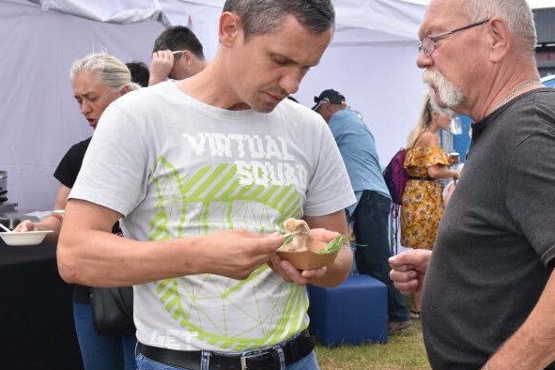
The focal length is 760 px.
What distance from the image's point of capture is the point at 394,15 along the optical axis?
6.75 meters

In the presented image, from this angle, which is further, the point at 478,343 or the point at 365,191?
the point at 365,191

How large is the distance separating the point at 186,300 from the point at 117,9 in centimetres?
398

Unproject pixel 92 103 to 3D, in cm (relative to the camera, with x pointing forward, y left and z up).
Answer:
(283, 68, 30)

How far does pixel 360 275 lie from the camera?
19.7 feet

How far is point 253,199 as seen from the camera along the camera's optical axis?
5.17ft

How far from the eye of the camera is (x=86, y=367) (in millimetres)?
2764

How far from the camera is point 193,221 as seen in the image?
5.04 ft

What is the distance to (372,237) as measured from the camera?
6.03 m

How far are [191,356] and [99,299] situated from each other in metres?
1.05

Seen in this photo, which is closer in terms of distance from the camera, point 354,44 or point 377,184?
point 377,184

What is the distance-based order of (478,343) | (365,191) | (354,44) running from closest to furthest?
(478,343) < (365,191) < (354,44)

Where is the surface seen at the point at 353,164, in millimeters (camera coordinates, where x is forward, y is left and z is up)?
(5922, -596, 158)

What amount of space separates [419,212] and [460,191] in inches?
187

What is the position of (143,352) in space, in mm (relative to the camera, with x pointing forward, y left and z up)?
(1582, 278, -347)

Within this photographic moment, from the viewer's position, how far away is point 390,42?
8.15 m

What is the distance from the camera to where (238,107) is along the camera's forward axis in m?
1.62

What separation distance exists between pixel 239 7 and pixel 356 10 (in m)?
4.97

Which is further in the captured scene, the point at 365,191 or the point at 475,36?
the point at 365,191

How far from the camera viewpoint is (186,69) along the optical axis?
3.70 metres

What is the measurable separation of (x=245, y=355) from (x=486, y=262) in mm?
534

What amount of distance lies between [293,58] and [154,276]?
51cm

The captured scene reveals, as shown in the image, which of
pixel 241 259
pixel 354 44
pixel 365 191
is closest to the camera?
pixel 241 259
